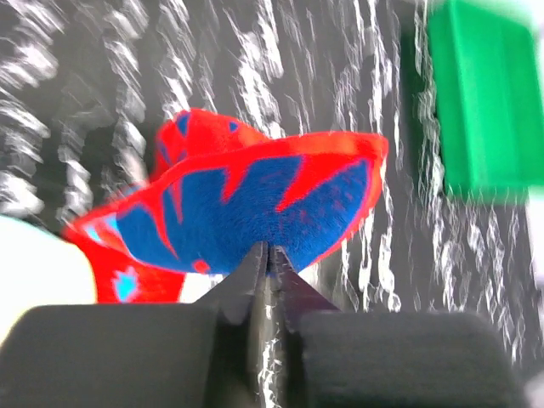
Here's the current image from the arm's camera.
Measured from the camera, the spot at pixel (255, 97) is 18.2 in away.
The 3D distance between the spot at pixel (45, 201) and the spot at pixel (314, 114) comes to 14.4 in.
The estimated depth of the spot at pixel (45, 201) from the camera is 13.6 in.
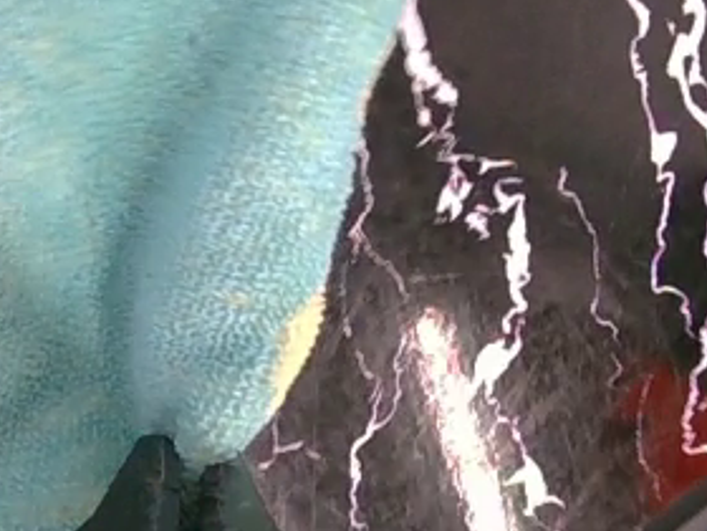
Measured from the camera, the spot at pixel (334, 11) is 5.2 in away.
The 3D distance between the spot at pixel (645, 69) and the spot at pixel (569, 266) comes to 1.6 in.
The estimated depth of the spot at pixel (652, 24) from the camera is 8.0 in.
